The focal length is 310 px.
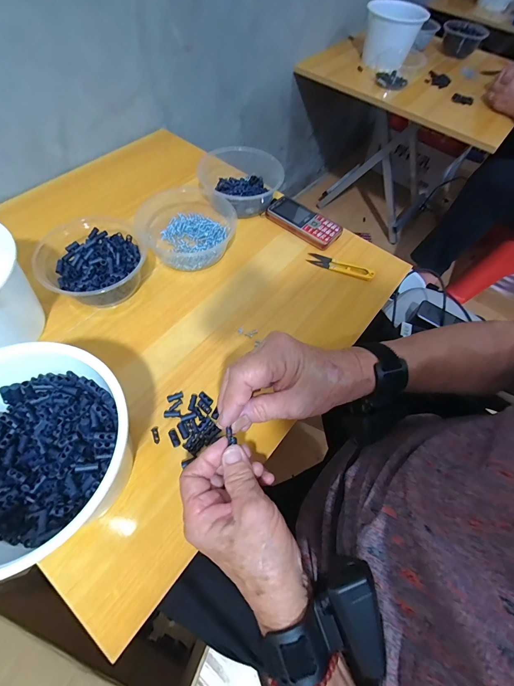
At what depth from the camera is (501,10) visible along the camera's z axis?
4.097 feet

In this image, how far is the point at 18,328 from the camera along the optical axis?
36.6 cm

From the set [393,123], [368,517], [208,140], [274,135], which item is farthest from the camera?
[393,123]

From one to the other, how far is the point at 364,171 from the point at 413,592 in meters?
1.33

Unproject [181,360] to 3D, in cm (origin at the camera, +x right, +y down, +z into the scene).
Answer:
(-9.7, 2.1, 39.9)

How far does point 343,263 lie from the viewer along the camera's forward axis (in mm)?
503

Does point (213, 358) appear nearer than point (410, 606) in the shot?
No

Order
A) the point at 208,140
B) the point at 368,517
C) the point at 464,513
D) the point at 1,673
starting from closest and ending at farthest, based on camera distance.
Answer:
the point at 464,513 < the point at 368,517 < the point at 1,673 < the point at 208,140

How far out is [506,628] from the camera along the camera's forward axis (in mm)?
177

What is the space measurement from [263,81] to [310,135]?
452 mm

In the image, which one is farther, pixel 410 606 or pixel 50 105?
pixel 50 105

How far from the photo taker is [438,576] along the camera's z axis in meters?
0.21

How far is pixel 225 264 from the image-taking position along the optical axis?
48.6cm

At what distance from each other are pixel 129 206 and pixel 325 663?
65.0 cm

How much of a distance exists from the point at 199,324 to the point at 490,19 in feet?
6.17

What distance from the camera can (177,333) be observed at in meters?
0.42

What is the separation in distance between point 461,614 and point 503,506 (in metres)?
0.09

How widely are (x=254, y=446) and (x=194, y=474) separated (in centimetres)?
9.5

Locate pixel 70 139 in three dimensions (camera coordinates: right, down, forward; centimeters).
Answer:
(-33.8, -36.9, 55.7)

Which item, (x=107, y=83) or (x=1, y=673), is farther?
(x=107, y=83)

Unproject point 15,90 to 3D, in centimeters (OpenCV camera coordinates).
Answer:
(-35.9, -37.6, 45.5)

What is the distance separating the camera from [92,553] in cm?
29.9

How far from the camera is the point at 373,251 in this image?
1.731 feet
